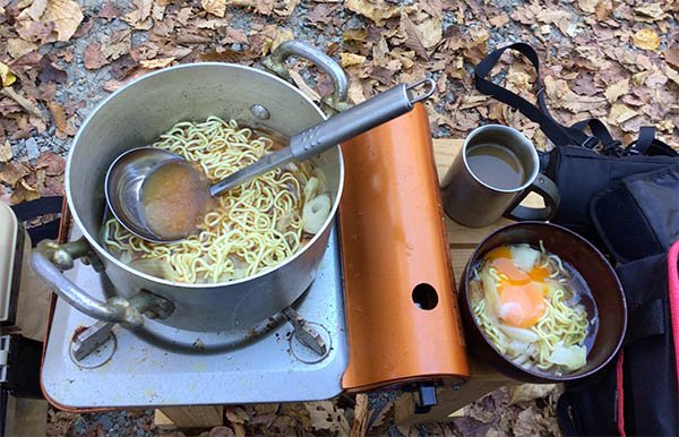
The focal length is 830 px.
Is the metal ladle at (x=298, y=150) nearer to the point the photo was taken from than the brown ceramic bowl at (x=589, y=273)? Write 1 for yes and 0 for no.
1
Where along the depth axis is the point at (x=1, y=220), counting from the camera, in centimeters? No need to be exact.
73 cm
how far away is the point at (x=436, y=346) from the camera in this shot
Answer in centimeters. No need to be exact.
65 cm
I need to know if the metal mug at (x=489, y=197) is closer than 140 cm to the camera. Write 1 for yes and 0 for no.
1
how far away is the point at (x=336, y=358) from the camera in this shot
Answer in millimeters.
681 mm
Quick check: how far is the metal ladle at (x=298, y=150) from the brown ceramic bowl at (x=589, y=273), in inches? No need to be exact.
11 in
